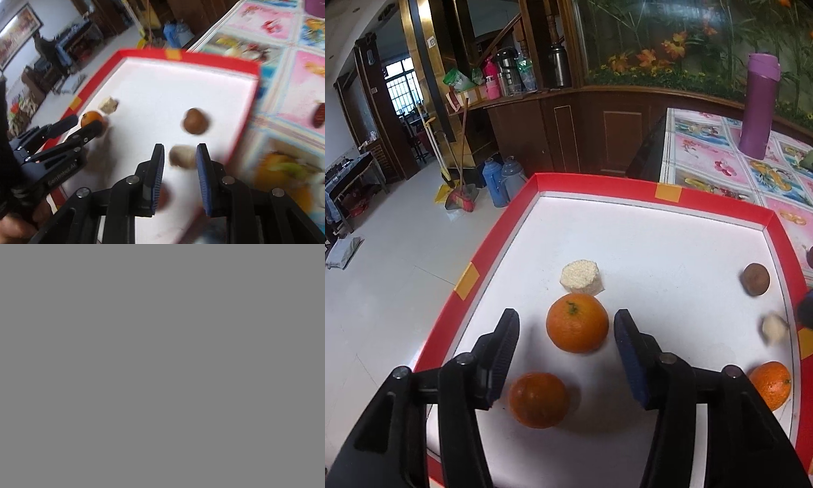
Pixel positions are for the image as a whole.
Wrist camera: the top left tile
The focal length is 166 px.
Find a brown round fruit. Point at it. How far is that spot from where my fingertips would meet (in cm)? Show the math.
Where the fingertips would meet: at (180, 153), depth ≈ 12.9 cm
Brown round fruit: at (195, 122), depth ≈ 15.4 cm
Forward = object depth − fingertip depth = 15.4 − 12.9 = 2.5 cm
Right of the fingertips ≈ 1.4 cm
Down from the fingertips ≈ -2.3 cm
Distance = √(forward² + right² + down²) = √(2.5² + 1.4² + (-2.3)²) = 3.7 cm
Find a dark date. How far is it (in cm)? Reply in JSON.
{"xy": [321, 115], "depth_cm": 11.9}
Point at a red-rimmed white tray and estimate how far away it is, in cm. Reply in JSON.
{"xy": [215, 59], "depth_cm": 19.4}
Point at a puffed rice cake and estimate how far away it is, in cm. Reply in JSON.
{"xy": [108, 104], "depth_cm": 22.2}
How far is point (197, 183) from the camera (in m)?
0.14
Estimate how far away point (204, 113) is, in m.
0.18
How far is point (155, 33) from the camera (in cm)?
203.6
